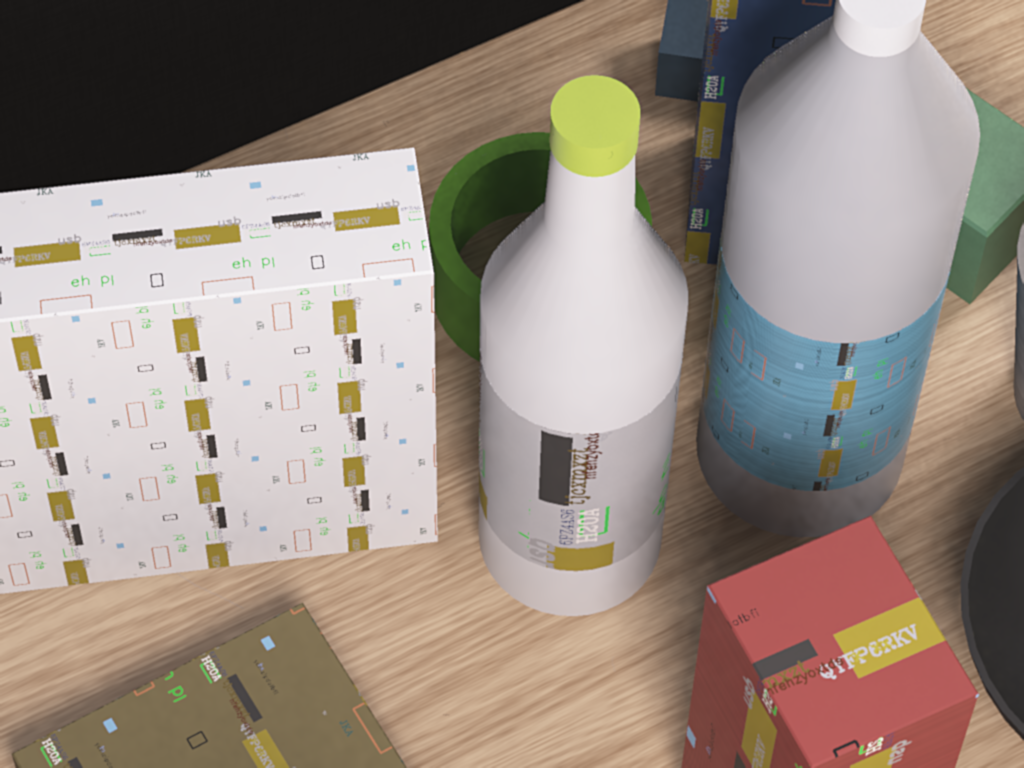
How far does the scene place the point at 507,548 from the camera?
129.4 centimetres

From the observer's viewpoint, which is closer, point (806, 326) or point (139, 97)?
point (806, 326)

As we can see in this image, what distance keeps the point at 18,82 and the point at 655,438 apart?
2.350 feet

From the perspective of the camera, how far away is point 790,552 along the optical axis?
113.1 centimetres

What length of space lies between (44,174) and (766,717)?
0.904 metres

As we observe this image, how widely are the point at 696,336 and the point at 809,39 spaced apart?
0.910 ft

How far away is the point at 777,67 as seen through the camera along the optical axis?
115.0 cm

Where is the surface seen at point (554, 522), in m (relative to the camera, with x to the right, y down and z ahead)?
(0.016, 0.054, 1.255)

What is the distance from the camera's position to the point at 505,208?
1.416 metres

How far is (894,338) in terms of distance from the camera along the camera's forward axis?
121.5 cm

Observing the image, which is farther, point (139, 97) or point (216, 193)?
point (139, 97)

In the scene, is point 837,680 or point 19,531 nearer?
point 837,680

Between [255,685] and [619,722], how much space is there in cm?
14.8

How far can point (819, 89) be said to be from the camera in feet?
3.684

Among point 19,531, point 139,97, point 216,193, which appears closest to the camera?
point 216,193

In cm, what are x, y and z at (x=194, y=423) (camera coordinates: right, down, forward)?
(-12.1, 1.5, 122.8)

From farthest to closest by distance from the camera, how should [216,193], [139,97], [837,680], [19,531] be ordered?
[139,97]
[19,531]
[216,193]
[837,680]

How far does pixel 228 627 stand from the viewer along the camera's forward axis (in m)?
1.318

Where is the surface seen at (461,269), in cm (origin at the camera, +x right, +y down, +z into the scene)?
(-2.1, -4.8, 135.0)

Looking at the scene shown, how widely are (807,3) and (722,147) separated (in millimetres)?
104

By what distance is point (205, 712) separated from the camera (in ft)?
4.152

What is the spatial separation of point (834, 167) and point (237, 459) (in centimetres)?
27.4

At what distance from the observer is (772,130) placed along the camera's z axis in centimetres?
114.4
